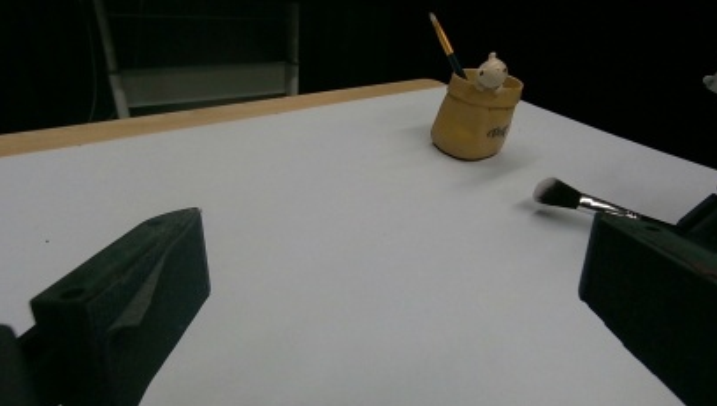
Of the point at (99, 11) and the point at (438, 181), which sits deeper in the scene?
the point at (99, 11)
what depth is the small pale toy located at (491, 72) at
13.7 in
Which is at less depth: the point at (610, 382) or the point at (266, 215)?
the point at (610, 382)
